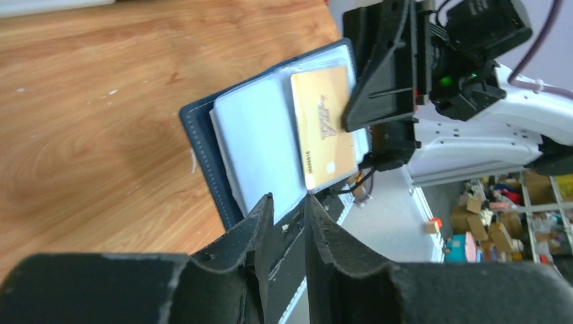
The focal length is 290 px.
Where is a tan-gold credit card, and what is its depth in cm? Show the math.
Pixel: (321, 94)
Endpoints: (318, 70), (333, 180)
Apparent size = sqrt((333 - 318)^2 + (180 - 70)^2) = 111 px
Real size ≈ 8.6 cm
Depth = focal length * real size / apparent size = 290 * 8.6 / 111 = 22.5 cm
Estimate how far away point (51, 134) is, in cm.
24.9
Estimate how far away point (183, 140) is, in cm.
34.2
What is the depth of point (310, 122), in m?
0.21
